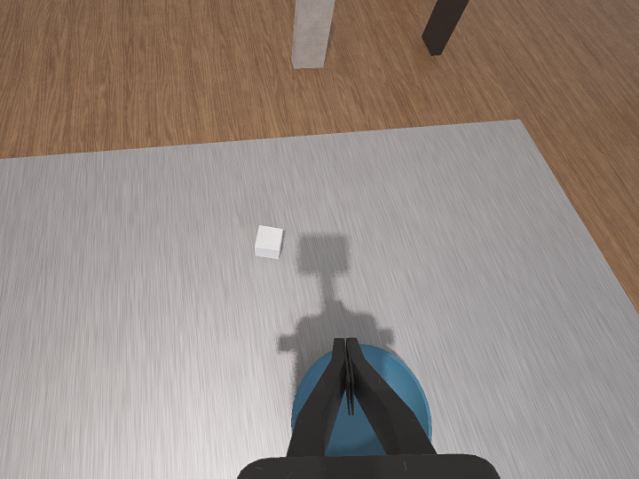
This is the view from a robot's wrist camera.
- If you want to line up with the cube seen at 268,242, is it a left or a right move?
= left
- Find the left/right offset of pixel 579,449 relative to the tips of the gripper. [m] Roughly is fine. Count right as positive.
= 0.23
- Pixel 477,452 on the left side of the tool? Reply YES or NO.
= NO
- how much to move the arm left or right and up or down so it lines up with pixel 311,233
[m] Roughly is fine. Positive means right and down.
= -0.02, -0.02
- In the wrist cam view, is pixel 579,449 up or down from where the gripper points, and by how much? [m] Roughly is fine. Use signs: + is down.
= 0.16
